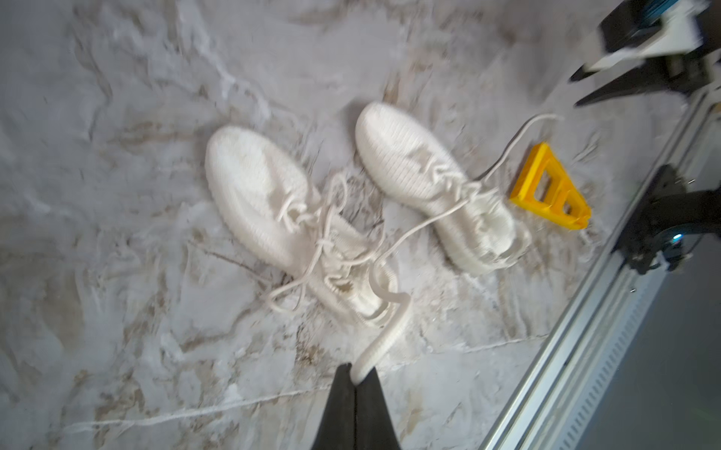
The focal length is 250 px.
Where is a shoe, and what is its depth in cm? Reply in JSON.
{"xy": [409, 163], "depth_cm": 28.1}
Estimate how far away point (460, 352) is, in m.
0.327
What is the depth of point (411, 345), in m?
0.310
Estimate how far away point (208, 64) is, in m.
0.274
